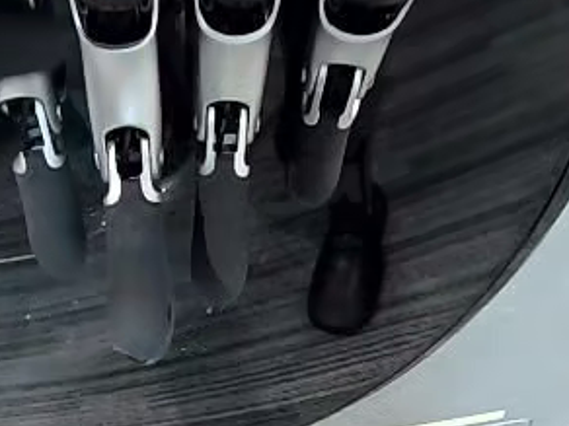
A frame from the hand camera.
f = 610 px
Prompt: The spot at [382, 296] is how far from the camera?
Response: approx. 228 millimeters

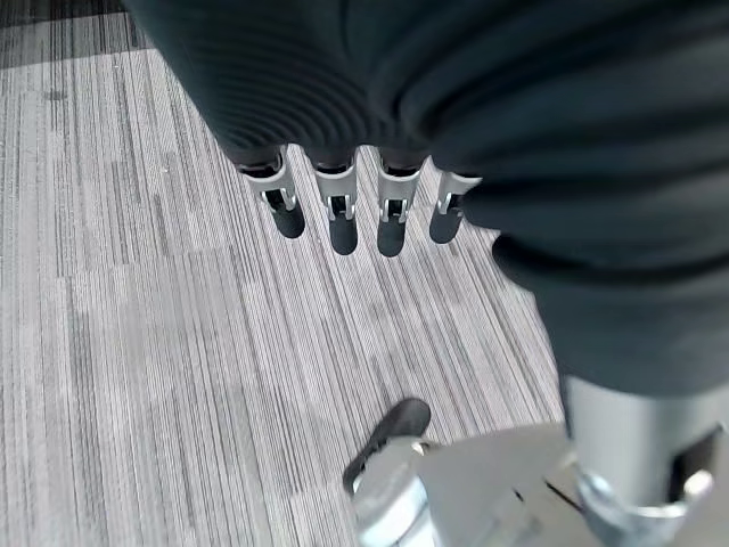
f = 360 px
Prompt: The spot at [648, 519] is how far from the camera?
Response: approx. 119 millimeters

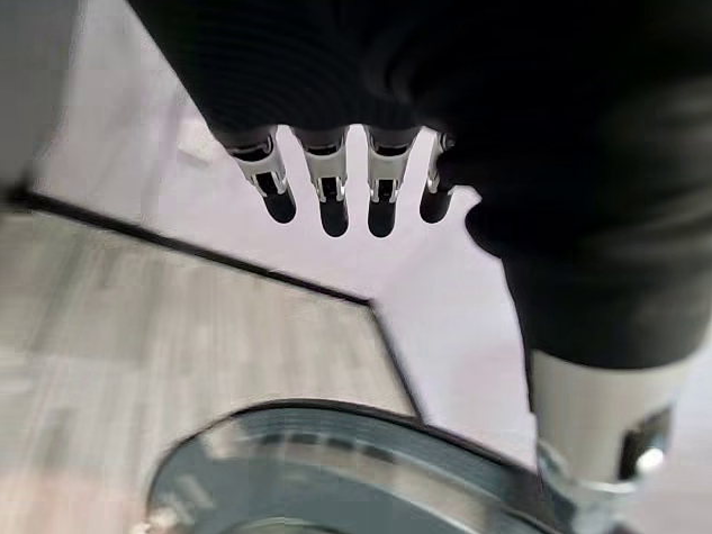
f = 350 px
Prompt: The spot at [36, 314] is how far from the camera?
Response: approx. 651 millimeters

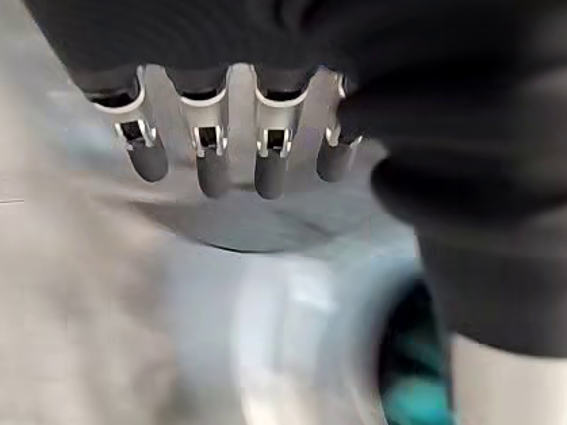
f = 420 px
Prompt: The spot at [482, 122] is how far from the camera?
Response: approx. 56 millimeters

